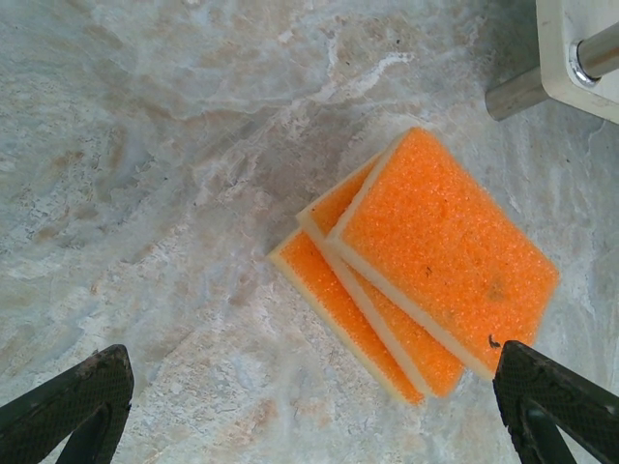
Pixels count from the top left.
Depth check: which is nearer the camera, the surface at column 209, row 99 or the surface at column 531, row 438? Reply in plain English. Answer: Comparing the surface at column 209, row 99 and the surface at column 531, row 438, the smaller distance from the camera belongs to the surface at column 531, row 438.
Could you estimate how much farther the surface at column 297, row 98 is from the camera than the surface at column 167, row 314 (millimeters)? Reply in plain English. Answer: In this image, the surface at column 297, row 98 is behind the surface at column 167, row 314 by roughly 44 millimetres.
How far is the surface at column 531, row 438 to the surface at column 167, row 314 (millimeters)? Reply in plain English. Answer: The surface at column 167, row 314 lies at a distance from the surface at column 531, row 438 of about 148 millimetres.
How far does the camera sit from the surface at column 234, row 322 (millimeters)? Reply in plain English. Answer: The surface at column 234, row 322 appears at a camera distance of 188 millimetres.
Please tell me the depth of the surface at column 396, row 241 as seen from the camera. (in millimeters) Reply in plain English. Answer: Measured from the camera, the surface at column 396, row 241 is 158 millimetres away.
